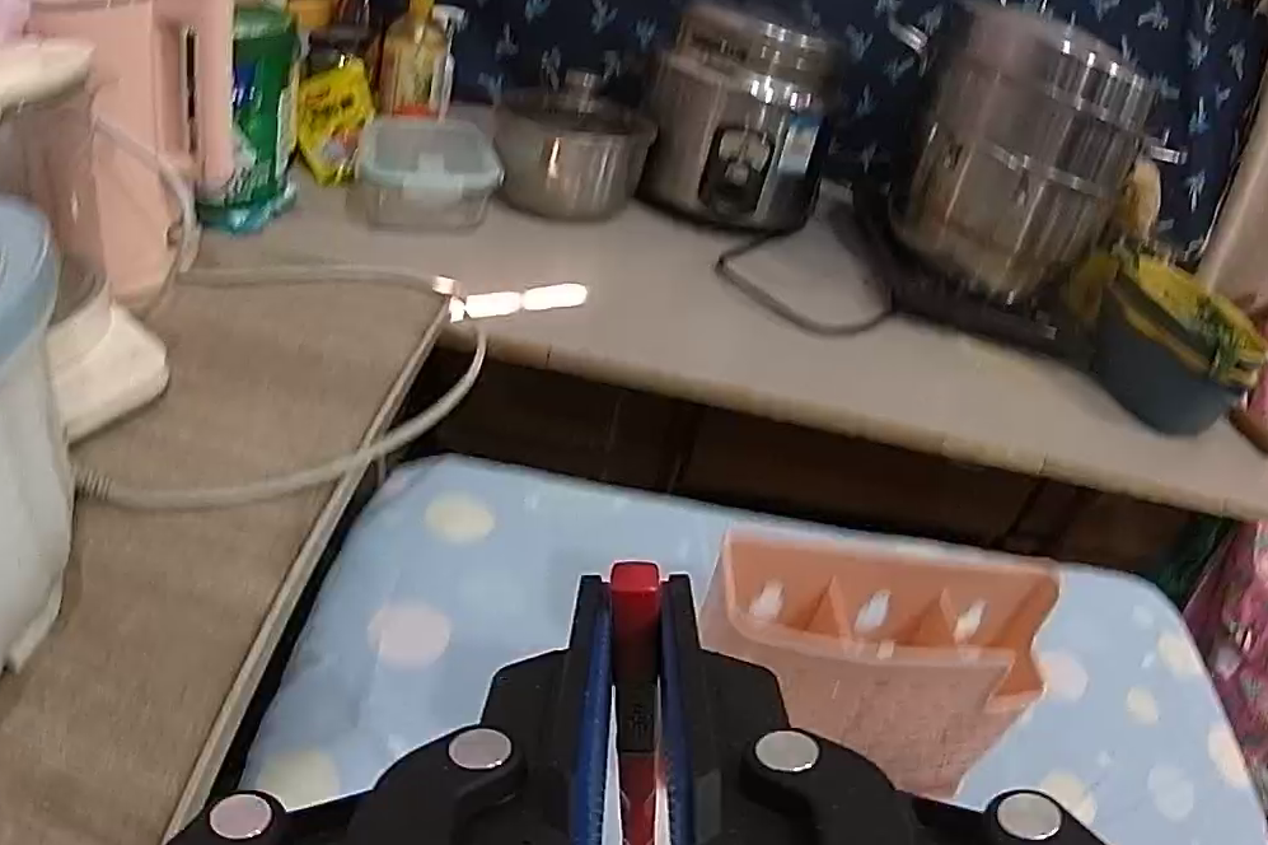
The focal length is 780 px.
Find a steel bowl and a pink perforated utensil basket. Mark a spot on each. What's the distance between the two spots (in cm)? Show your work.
Steel bowl: pixel (571, 150), depth: about 80.8 cm
Pink perforated utensil basket: pixel (897, 656), depth: about 30.6 cm
Offset across the image: about 41.1 cm
Depth offset = 80.8 - 30.6 = 50.2 cm
Straight-line distance = sqrt(offset across the image^2 + depth offset^2) = sqrt(41.1^2 + 50.2^2) = 64.9 cm
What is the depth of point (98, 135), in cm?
43.0
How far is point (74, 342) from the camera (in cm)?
41.0
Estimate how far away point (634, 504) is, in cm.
56.9
